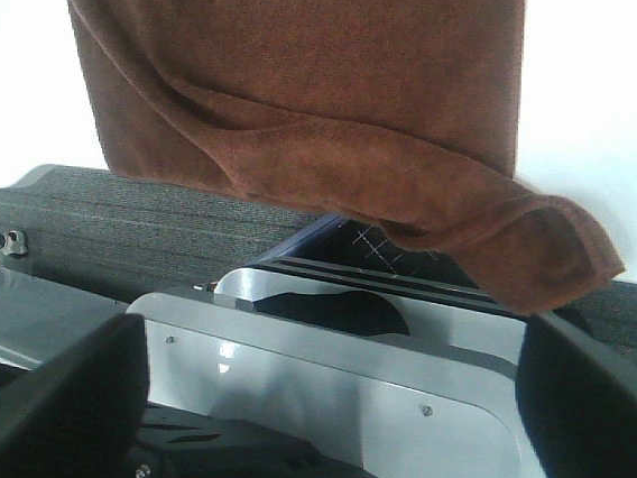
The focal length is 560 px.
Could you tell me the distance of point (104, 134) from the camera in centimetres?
39.0

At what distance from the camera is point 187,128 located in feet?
1.151

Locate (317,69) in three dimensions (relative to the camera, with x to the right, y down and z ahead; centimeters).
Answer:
(0.0, -9.6, 31.4)

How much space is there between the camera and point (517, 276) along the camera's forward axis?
28.2cm

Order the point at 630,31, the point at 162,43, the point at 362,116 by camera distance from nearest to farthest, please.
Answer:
the point at 630,31
the point at 362,116
the point at 162,43

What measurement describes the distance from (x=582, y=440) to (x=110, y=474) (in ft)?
0.271

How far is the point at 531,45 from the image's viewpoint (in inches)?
10.41

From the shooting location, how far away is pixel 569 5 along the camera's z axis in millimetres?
255

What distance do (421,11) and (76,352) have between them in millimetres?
248

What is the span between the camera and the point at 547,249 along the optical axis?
0.892ft

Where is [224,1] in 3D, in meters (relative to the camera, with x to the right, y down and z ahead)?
(-0.056, -0.143, 0.335)

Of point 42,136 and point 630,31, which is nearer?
point 630,31

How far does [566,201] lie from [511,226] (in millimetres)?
28

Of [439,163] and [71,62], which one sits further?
[71,62]

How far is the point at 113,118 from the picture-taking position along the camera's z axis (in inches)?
15.11

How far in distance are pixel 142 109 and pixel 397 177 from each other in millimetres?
183

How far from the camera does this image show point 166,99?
14.05 inches

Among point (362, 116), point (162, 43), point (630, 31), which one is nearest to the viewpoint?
point (630, 31)

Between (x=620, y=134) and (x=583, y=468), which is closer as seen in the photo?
(x=583, y=468)

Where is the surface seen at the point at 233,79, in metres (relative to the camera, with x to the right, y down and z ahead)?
(-0.052, -0.097, 0.339)

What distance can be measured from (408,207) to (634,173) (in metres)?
0.105

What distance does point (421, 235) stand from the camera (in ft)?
0.985
